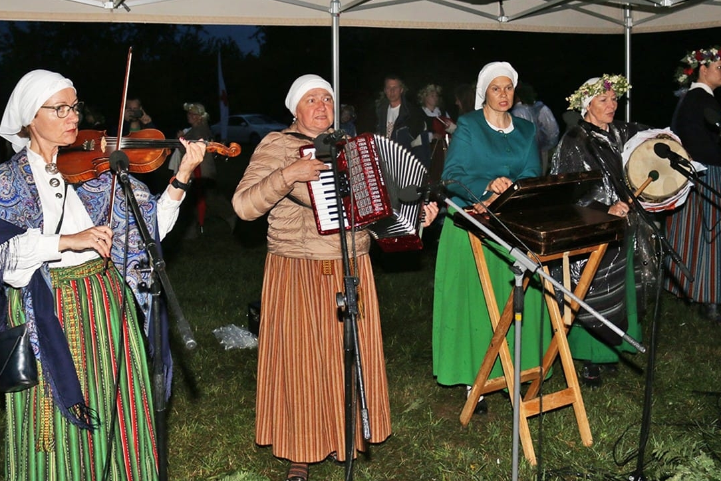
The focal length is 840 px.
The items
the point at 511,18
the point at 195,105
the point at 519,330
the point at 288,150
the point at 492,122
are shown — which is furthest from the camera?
the point at 195,105

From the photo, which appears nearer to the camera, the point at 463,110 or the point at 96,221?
the point at 96,221

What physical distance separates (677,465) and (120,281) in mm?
2892

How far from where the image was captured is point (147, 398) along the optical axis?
11.5 ft

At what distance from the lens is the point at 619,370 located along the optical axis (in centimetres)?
575

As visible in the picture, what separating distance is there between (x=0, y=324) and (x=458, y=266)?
2.57 meters

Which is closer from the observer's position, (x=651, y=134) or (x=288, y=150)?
(x=288, y=150)

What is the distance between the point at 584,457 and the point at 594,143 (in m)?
1.67

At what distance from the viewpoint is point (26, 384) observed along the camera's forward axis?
313cm

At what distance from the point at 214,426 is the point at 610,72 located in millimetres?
19609

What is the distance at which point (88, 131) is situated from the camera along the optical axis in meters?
3.55

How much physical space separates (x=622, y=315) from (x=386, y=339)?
205 cm

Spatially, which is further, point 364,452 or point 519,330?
point 364,452

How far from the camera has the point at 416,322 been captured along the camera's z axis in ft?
23.5

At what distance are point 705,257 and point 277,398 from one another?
13.6 ft

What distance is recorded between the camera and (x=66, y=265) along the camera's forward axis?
10.8 ft

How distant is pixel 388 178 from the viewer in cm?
379

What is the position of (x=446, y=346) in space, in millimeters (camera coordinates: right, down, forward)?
(509, 629, 4984)

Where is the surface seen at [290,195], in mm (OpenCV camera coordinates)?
(-334, -214, 4028)

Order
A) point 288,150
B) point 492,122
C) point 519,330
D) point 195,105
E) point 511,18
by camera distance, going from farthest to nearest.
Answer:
point 195,105 → point 511,18 → point 492,122 → point 288,150 → point 519,330

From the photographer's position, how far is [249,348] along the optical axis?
6547mm

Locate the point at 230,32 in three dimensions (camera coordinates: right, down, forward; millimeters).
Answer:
(-4040, -6468, 25997)

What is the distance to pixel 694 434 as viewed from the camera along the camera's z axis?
15.5ft
